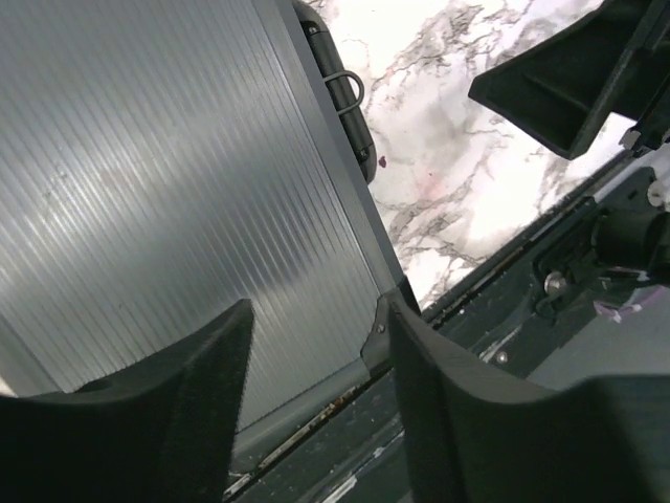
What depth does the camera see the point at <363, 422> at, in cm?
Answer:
38.3 cm
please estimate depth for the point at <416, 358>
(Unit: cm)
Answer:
10.0 cm
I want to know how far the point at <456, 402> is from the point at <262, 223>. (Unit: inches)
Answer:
6.6 in
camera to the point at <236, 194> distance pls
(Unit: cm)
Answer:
21.2 cm
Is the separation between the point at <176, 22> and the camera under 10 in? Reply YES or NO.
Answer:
YES
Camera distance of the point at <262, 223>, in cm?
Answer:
21.9 cm
